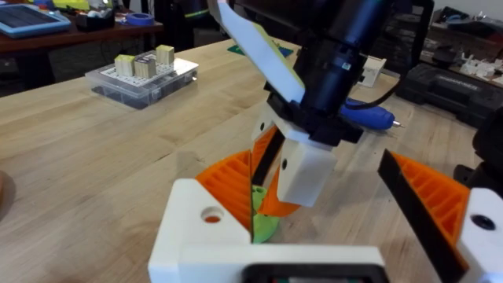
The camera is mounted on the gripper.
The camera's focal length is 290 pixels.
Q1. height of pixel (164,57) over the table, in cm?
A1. It's 5.5 centimetres up.

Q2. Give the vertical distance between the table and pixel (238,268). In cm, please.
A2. It's 21.6 centimetres up.

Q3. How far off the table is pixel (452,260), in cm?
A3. Its height is 21.2 centimetres.

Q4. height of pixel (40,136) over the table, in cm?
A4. Its height is 0.0 centimetres.

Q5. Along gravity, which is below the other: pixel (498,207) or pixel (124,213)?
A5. It's pixel (124,213).

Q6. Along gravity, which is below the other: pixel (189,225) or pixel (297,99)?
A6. It's pixel (297,99).

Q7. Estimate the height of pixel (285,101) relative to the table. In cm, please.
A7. Its height is 17.4 centimetres.

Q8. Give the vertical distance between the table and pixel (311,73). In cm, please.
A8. Its height is 19.7 centimetres.

